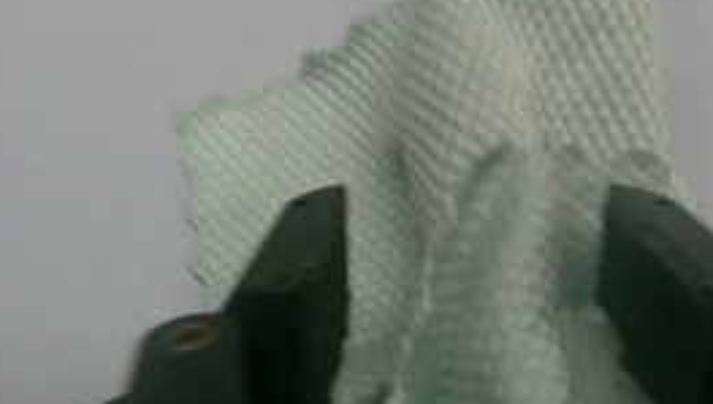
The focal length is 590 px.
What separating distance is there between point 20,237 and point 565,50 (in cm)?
12.4

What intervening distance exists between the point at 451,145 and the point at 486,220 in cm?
1.5

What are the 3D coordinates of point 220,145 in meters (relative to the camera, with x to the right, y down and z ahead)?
(-0.030, -0.013, 0.139)

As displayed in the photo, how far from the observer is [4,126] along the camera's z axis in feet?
0.506

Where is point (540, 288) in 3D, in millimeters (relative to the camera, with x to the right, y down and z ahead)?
(30, 14, 93)

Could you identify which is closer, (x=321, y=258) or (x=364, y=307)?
(x=321, y=258)

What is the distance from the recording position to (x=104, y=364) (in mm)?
125

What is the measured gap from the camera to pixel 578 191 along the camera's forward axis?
10.2 cm

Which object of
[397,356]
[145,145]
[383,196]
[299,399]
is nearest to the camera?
[299,399]

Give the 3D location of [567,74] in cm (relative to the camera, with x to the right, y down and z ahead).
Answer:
(4.0, -2.4, 10.7)

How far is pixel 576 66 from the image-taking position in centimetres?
10.7

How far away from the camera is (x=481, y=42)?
0.341ft

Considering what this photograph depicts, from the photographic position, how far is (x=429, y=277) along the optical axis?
0.099 m

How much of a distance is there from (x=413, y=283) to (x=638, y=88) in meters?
0.055

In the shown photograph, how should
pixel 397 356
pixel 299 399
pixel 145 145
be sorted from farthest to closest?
pixel 145 145 → pixel 397 356 → pixel 299 399

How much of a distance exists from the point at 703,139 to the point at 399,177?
7.6 centimetres

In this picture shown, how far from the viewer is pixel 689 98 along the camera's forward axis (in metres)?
0.138

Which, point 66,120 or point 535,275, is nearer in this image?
point 535,275

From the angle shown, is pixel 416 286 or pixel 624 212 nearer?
pixel 624 212

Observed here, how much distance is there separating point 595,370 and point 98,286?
0.102 meters

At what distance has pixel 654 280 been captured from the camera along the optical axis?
0.074 metres

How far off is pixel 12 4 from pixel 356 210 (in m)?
0.123

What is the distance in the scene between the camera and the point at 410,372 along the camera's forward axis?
0.312 ft
